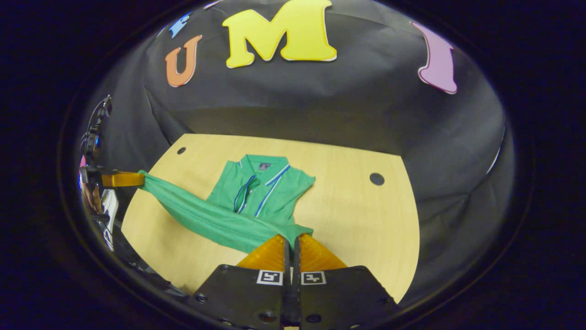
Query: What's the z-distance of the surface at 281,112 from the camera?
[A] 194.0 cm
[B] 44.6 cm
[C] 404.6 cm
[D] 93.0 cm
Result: B
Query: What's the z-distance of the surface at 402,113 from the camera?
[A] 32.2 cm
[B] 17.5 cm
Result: A
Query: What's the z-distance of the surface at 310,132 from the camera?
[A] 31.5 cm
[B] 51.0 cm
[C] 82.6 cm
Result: B
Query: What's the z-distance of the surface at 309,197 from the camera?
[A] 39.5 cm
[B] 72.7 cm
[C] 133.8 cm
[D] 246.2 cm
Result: A
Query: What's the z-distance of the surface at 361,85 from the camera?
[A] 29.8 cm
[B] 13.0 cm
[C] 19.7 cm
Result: A
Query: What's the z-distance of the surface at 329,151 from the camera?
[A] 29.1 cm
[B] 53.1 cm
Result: B
